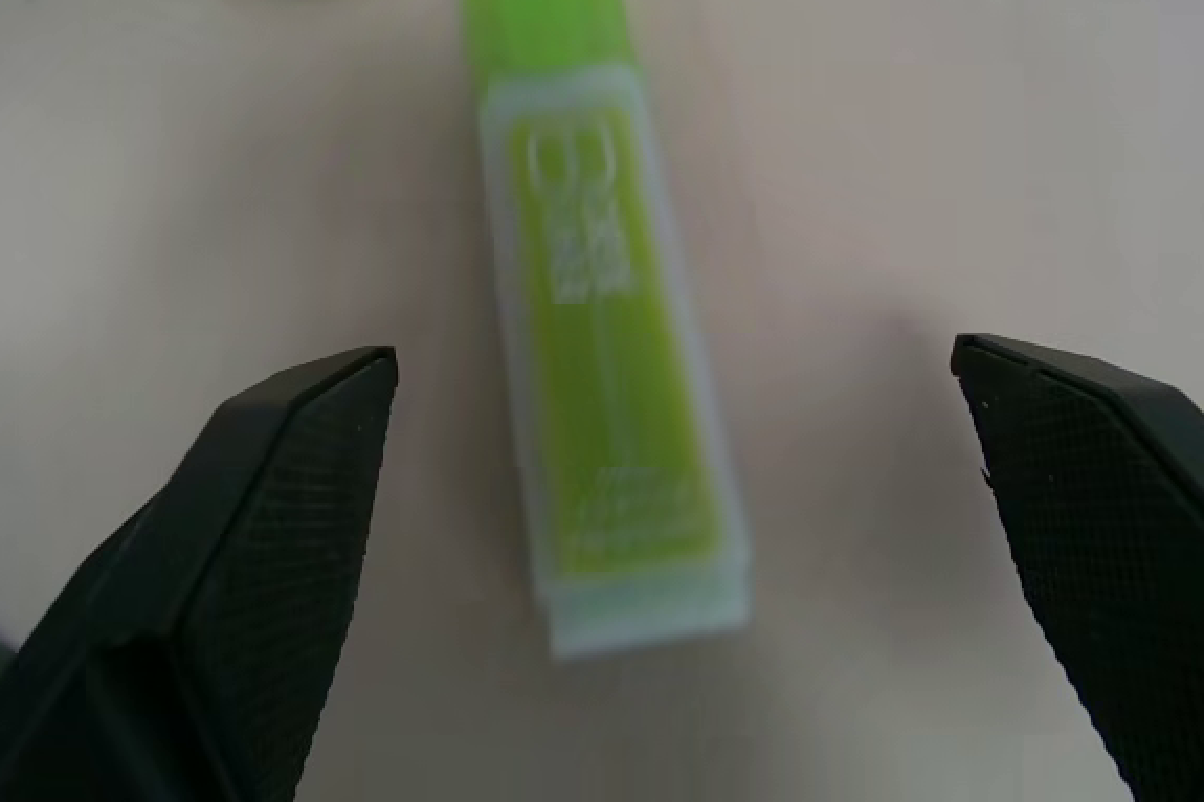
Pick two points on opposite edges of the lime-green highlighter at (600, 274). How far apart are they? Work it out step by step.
Actual size ≈ 2.6 cm
Edge pixels: (496, 292), (680, 261)
Apparent size = √((680 − 496)² + (292 − 261)²) = 187 px
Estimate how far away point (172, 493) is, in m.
0.064
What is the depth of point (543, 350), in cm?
10.7
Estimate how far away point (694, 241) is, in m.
0.128
